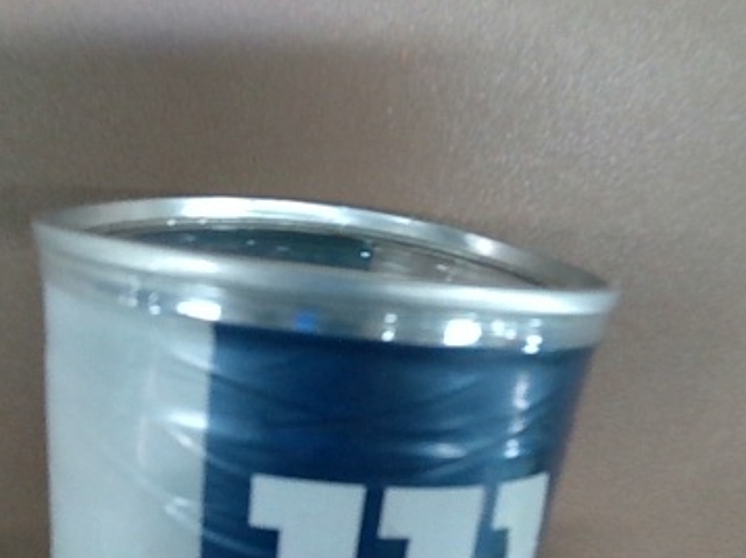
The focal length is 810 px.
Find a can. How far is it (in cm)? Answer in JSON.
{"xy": [313, 398], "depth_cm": 8.6}
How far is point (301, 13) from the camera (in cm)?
13.6
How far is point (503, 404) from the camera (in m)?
0.095
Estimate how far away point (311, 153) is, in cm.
14.3
